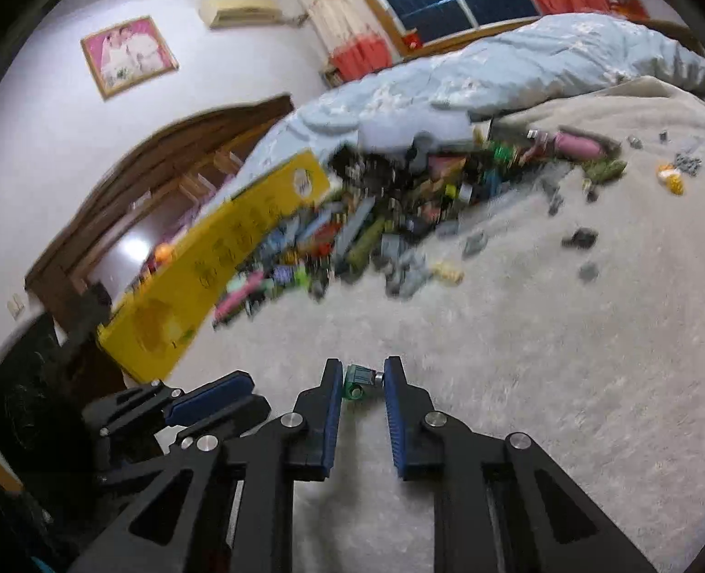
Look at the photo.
The wooden headboard at 163,159 — depth? Roughly is fine.
Answer:
111 cm or so.
Quick one: depth of the surface at 260,270? Roughly is fine.
Answer:
The surface at 260,270 sits about 27 cm away.
Can you tell me which is farther away, the surface at 271,140 or the surface at 272,219?
Answer:
It would be the surface at 271,140.
dist the surface at 304,447 to the wooden headboard at 163,159? Roughly is fine.
Answer:
Around 159 cm.
Need to know the nearer one: the surface at 470,144 or the surface at 304,447.
Answer:
The surface at 304,447 is closer to the camera.
I need to know which of the surface at 472,197 and the surface at 399,347 is farther from the camera.
Answer:
Looks like the surface at 472,197.
Work out how far the surface at 271,140 is from the surface at 399,347. Roughly is fine.
Answer:
Close to 109 cm.
